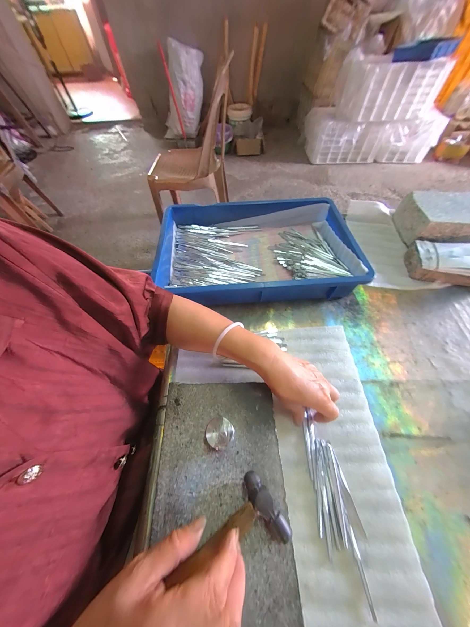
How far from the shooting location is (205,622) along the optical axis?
0.136 m

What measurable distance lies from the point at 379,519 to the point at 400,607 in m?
0.070

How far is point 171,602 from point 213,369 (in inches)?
9.84

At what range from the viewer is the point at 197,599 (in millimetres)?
138

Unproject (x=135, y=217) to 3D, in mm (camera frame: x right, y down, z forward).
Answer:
(-802, -774, 1634)

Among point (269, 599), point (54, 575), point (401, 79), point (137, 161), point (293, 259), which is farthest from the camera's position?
point (137, 161)

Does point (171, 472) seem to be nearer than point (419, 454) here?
Yes

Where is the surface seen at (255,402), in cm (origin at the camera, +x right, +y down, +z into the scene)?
(2.9, 12.5, 28.5)

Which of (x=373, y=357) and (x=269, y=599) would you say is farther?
(x=373, y=357)

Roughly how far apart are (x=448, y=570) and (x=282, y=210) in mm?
660

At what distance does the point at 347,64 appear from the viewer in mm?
1516

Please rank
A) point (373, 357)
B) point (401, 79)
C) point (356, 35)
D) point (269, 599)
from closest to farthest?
point (269, 599) < point (373, 357) < point (401, 79) < point (356, 35)

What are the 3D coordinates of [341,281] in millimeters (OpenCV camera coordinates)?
(199, -61, 381)

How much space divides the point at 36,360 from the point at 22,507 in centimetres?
11.0

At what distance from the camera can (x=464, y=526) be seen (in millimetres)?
257

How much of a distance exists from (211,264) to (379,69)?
2.071m

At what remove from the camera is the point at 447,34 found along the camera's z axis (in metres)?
1.455

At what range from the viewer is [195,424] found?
0.274m

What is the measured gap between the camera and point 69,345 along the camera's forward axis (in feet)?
0.714

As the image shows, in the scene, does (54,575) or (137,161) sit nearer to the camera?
(54,575)

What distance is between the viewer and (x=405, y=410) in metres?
0.326

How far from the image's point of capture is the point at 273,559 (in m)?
0.206

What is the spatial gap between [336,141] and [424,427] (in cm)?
232.2
